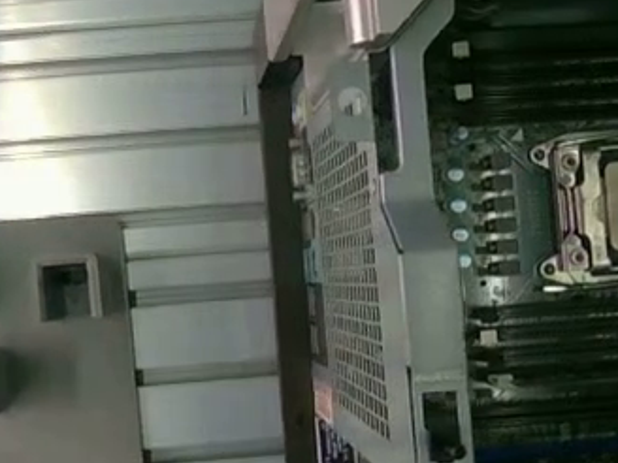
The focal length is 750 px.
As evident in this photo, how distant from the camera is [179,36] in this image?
1.238ft

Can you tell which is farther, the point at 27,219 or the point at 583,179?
the point at 583,179

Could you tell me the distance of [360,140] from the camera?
230 millimetres

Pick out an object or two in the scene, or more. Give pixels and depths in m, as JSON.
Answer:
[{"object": "grey fixture", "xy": [61, 413], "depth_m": 0.349}]

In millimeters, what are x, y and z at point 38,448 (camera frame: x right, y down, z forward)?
(-131, 106, 346)

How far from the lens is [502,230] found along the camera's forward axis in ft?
1.23

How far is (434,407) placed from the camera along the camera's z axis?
0.21 metres

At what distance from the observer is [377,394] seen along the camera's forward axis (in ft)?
0.81

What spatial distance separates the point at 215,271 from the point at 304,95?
99mm

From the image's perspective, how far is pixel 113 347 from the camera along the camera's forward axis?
35.6 cm

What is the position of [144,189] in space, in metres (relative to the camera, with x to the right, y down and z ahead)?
(-0.083, -0.021, 0.369)

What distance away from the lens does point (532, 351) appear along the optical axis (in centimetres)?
37.7

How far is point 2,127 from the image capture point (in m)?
0.36

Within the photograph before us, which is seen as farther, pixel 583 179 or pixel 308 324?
pixel 583 179

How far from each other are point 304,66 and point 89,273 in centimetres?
13.1

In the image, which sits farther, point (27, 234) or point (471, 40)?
point (471, 40)

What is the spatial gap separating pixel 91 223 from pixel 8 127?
65mm

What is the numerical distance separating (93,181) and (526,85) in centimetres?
21.9
